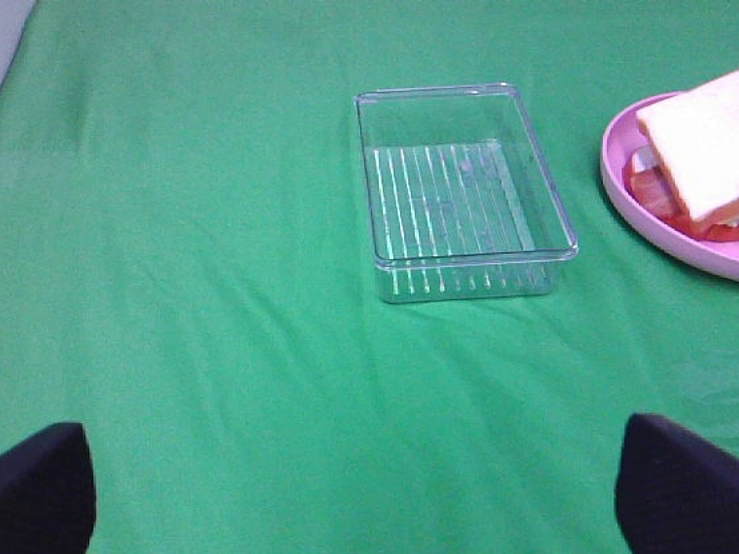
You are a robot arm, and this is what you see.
(1) Left or right of the gripper: the container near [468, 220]?
Solution: right
(2) Tell me the distance from the viewpoint to the container. [cm]
Solution: 50.9
